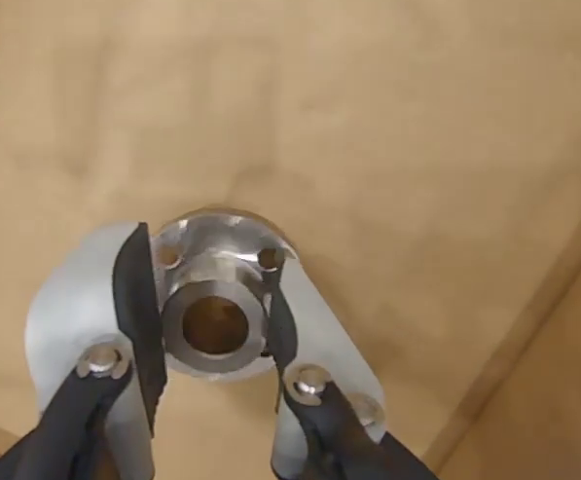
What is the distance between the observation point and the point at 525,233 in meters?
0.148

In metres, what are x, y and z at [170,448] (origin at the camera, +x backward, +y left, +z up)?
(-0.179, 0.047, -0.085)

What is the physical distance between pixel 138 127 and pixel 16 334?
0.097 metres

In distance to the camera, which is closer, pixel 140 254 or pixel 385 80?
pixel 140 254

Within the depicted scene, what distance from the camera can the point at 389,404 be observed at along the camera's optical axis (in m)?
0.168

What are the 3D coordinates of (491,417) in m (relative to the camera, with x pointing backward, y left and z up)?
(-0.160, -0.063, -0.057)

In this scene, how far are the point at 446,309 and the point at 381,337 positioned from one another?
0.84 inches

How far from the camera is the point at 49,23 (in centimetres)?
13.0

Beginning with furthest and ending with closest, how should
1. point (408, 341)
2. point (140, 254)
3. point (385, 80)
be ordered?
point (408, 341), point (385, 80), point (140, 254)

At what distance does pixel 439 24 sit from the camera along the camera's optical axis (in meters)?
0.133

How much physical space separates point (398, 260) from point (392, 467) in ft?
0.249

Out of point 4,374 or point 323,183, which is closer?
point 323,183

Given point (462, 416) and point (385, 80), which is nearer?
point (385, 80)

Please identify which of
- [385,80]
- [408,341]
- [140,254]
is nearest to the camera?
[140,254]

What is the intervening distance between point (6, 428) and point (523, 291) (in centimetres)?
20.2

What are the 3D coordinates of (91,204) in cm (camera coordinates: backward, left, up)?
(-14.8, 6.6, 1.2)

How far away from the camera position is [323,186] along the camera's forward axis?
0.480ft

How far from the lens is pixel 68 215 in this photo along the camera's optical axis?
0.488 feet

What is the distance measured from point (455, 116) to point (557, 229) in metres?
0.043

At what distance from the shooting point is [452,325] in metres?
0.158

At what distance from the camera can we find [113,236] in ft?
0.369

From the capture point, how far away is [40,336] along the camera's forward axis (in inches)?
3.73

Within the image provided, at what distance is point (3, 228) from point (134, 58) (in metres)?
0.076
